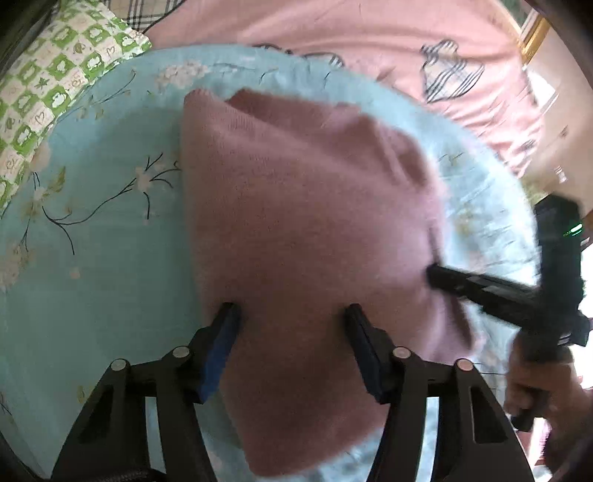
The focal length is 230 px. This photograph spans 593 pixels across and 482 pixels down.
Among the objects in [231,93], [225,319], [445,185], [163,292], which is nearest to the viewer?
[225,319]

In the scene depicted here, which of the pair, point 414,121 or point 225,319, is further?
point 414,121

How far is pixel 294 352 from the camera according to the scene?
105 mm

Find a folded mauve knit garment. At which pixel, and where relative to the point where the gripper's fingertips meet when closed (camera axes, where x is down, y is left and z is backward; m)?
[304,237], offset (-0.040, -0.005, 0.003)

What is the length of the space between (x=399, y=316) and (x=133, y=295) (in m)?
0.175

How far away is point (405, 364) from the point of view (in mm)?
62

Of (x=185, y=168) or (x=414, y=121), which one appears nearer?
(x=185, y=168)

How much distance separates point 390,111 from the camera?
26.4cm

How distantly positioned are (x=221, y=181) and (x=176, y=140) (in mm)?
99

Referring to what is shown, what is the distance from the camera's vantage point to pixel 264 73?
0.216 meters

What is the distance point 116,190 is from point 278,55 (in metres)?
0.274

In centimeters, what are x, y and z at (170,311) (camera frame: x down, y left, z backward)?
(4.1, 7.8, -12.3)

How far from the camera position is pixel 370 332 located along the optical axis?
0.286 ft

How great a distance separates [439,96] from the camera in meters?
0.317

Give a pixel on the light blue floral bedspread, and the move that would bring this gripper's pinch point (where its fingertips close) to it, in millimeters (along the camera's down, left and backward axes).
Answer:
[103,222], offset (-53, 150, 1)

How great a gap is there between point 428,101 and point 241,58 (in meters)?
0.357

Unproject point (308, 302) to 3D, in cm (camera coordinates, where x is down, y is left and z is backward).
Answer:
(2.9, -0.7, -11.7)

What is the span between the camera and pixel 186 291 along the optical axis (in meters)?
0.131

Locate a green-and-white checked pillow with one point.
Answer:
(45, 85)

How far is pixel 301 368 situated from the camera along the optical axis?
103mm
